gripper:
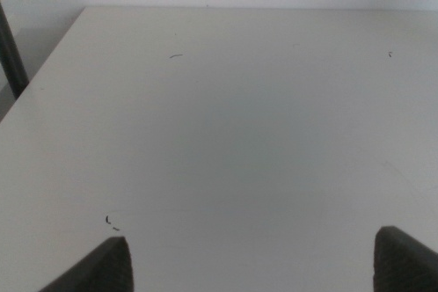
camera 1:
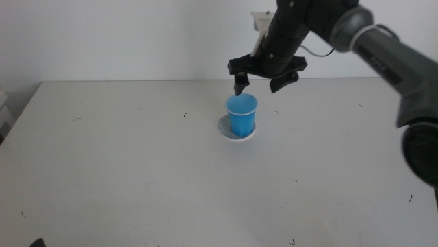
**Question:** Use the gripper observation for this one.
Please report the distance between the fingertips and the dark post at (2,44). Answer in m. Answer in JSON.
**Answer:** {"value_m": 0.381}

